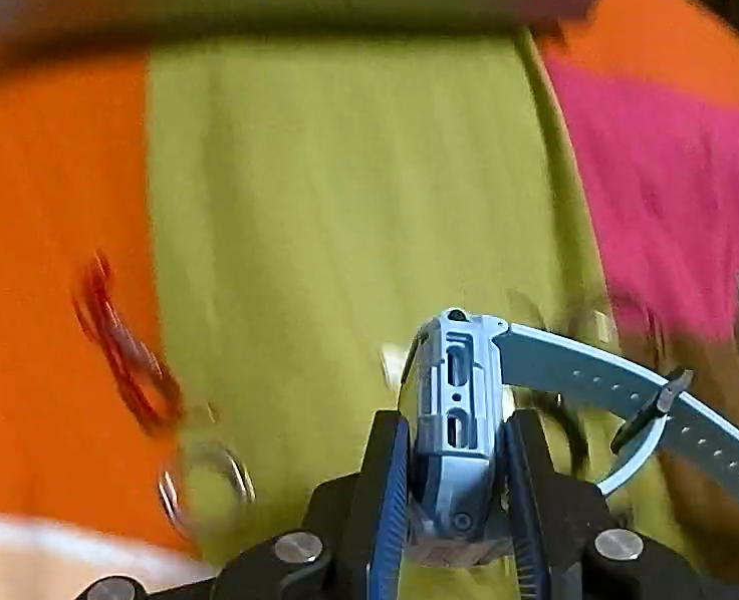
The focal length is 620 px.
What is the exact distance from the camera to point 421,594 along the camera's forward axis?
18.4cm

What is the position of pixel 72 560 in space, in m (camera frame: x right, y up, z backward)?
(-0.099, -0.084, -0.172)

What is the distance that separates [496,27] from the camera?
32.3 cm

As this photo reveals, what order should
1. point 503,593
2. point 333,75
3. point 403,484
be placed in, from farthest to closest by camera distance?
1. point 333,75
2. point 503,593
3. point 403,484

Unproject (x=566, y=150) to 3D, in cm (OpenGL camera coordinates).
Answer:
(10.1, 7.8, -30.2)

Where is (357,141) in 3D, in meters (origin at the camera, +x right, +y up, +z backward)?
(-0.006, 0.071, -0.275)

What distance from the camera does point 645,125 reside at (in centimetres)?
33.2

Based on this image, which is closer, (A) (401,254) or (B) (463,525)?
(B) (463,525)

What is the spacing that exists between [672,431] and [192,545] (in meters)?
0.151

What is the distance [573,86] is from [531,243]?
111 millimetres

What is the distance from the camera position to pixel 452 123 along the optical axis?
29.6cm

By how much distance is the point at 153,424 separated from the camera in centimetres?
20.5

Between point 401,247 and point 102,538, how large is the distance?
16.5 centimetres

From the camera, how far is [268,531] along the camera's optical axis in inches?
7.61

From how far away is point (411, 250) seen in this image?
0.262m

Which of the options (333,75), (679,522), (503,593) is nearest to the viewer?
(503,593)

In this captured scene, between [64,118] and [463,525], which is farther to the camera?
[64,118]

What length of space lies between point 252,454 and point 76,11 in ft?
0.688

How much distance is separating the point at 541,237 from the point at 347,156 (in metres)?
0.101

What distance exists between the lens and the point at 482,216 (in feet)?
0.931

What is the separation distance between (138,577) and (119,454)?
43mm

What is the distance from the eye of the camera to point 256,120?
264mm

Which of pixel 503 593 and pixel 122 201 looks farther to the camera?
pixel 122 201
